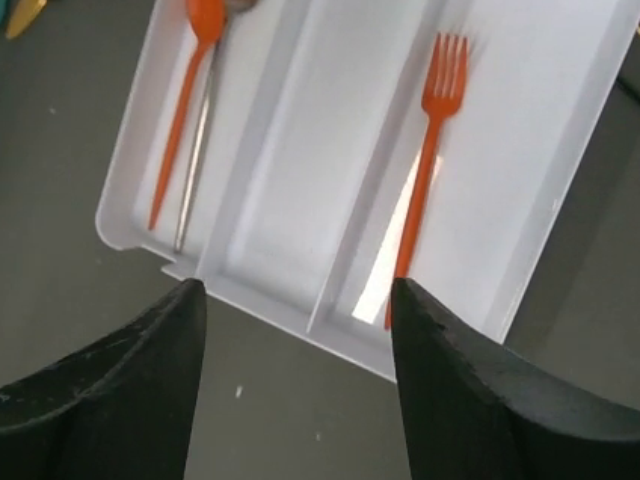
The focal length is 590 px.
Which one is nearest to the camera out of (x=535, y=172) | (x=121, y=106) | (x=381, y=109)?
(x=535, y=172)

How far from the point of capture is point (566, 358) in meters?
0.342

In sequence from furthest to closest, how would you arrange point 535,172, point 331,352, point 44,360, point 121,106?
1. point 44,360
2. point 121,106
3. point 331,352
4. point 535,172

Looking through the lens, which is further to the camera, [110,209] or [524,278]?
[110,209]

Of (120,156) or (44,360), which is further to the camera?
(44,360)

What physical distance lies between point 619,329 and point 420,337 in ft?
0.871

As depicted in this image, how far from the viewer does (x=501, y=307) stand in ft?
1.137

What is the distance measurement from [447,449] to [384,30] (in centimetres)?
30.3

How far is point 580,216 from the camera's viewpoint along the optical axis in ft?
1.091

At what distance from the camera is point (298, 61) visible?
0.370 m

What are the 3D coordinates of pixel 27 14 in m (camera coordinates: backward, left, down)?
(-0.434, 0.222, -0.171)

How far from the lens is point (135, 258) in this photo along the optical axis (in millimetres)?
427

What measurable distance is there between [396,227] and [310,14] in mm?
144

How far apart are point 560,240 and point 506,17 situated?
13.0cm

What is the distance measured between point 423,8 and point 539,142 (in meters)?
0.103

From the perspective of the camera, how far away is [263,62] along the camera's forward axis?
377mm

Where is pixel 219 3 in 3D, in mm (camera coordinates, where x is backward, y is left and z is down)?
(-356, 62, -146)

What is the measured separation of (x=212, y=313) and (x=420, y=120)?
19.2cm

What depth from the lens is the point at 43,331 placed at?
460 millimetres

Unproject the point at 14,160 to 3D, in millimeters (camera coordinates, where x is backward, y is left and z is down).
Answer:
(-454, 239, -62)

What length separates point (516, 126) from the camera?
1.096ft

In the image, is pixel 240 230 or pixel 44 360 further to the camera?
pixel 44 360

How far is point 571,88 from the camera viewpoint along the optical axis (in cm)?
32.3
